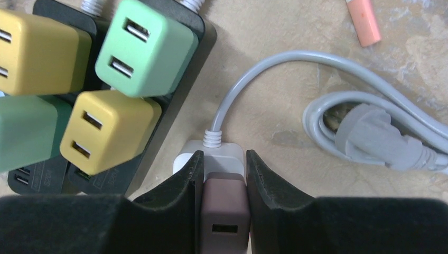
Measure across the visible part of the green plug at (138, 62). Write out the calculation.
Actual span ≈ 3.9 cm
Endpoints: (123, 93), (163, 15)
Span in pixels = √((163 - 123)² + (93 - 15)²) = 88 px
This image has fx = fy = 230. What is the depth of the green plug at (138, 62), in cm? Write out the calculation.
Distance from the camera = focal length × actual span / span in pixels = 230 × 3.9 / 88 = 10.2 cm
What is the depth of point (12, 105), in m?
0.13
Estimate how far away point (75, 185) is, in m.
0.18
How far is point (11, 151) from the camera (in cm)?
13.2
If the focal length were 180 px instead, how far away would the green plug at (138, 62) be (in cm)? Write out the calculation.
Distance from the camera = focal length × actual span / span in pixels = 180 × 3.9 / 88 = 8.0 cm
